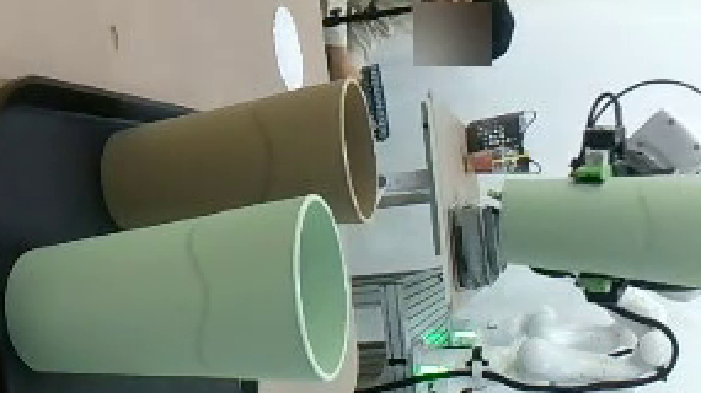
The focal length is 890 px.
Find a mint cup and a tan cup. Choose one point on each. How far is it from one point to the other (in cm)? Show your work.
Mint cup: at (234, 293), depth ~ 38.5 cm
Tan cup: at (301, 141), depth ~ 48.4 cm
Offset across the image ~ 8.9 cm
Depth offset = 48.4 - 38.5 = 9.9 cm
Total distance = sqrt(offset across the image**2 + depth offset**2) = sqrt(8.9**2 + 9.9**2) = 13.3 cm
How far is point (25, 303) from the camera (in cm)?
43.2
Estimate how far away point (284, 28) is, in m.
0.948
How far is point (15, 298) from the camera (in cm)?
43.5
